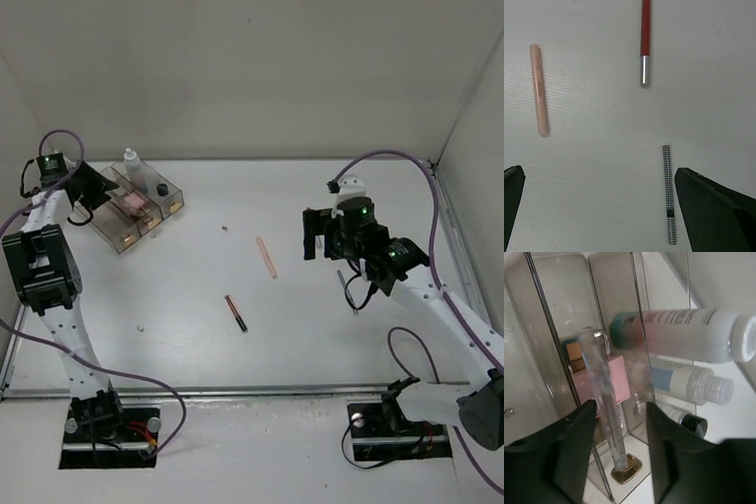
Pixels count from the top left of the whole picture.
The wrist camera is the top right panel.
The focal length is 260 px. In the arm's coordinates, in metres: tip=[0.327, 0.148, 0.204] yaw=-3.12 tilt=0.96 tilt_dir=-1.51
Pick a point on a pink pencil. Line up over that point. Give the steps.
Pink pencil: pixel (540, 88)
Going straight down, the gripper lands at: (609, 168)
Gap right in the image ≈ -0.095 m
Gap up in the image ≈ 0.110 m
Image right, in the arm's axes = (cos(yaw), sin(yaw)) = (cos(-3.12), sin(-3.12)) = (-1.000, -0.022)
Image up, in the arm's axes = (-sin(yaw), cos(yaw)) = (0.022, -1.000)
Move = gap right × image right + gap up × image up = -0.095 × (-1.000, -0.022) + 0.110 × (0.022, -1.000) = (0.097, -0.108) m
Goal = tip + move = (0.327, 0.148) + (0.097, -0.108) = (0.424, 0.040) m
Distance to move = √(0.097² + (-0.108)²) = 0.145 m
Lined up before the move (within 0.02 m)? 0.145 ≥ 0.02, so no
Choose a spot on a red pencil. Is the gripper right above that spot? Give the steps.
Red pencil: pixel (644, 40)
Going straight down, the gripper lands at: (609, 168)
Gap right in the image ≈ 0.051 m
Gap up in the image ≈ 0.174 m
Image right, in the arm's axes = (cos(yaw), sin(yaw)) = (cos(-3.12), sin(-3.12)) = (-1.000, -0.022)
Image up, in the arm's axes = (-sin(yaw), cos(yaw)) = (0.022, -1.000)
Move = gap right × image right + gap up × image up = 0.051 × (-1.000, -0.022) + 0.174 × (0.022, -1.000) = (-0.047, -0.175) m
Goal = tip + move = (0.327, 0.148) + (-0.047, -0.175) = (0.280, -0.027) m
Distance to move = √((-0.047)² + (-0.175)²) = 0.181 m
Lined up (within 0.02 m)? 0.181 ≥ 0.02, so no
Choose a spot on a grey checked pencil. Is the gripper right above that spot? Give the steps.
Grey checked pencil: pixel (669, 194)
Going straight down, the gripper lands at: (609, 168)
Gap right in the image ≈ 0.078 m
Gap up in the image ≈ -0.035 m
Image right, in the arm's axes = (cos(yaw), sin(yaw)) = (cos(-3.12), sin(-3.12)) = (-1.000, -0.022)
Image up, in the arm's axes = (-sin(yaw), cos(yaw)) = (0.022, -1.000)
Move = gap right × image right + gap up × image up = 0.078 × (-1.000, -0.022) + (-0.035) × (0.022, -1.000) = (-0.079, 0.033) m
Goal = tip + move = (0.327, 0.148) + (-0.079, 0.033) = (0.248, 0.181) m
Distance to move = √((-0.079)² + 0.033²) = 0.086 m
Lined up (within 0.02 m)? 0.086 ≥ 0.02, so no
